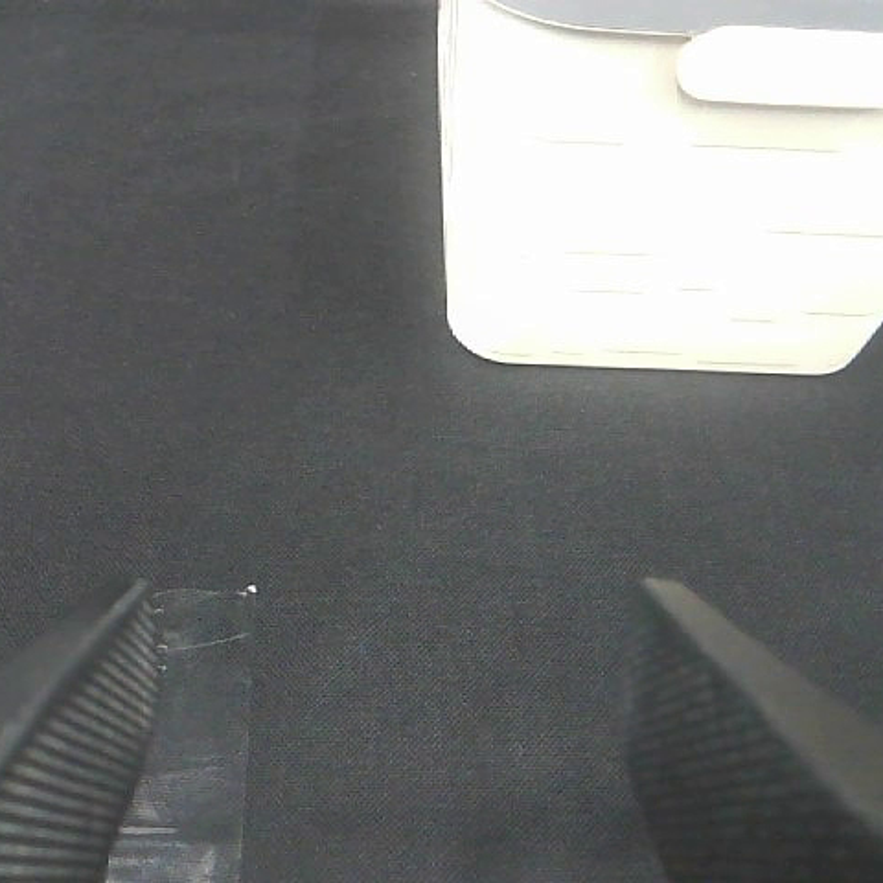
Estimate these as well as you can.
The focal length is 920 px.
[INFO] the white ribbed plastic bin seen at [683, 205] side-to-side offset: 11.9cm right.
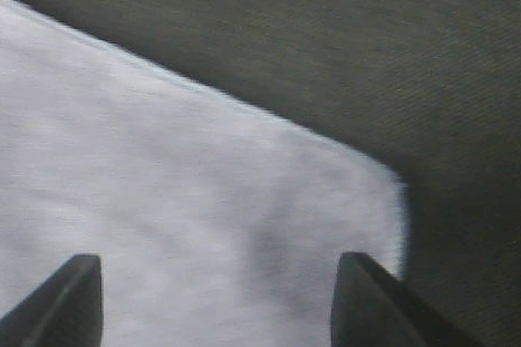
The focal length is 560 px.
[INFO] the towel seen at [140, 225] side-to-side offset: 2.7cm left.
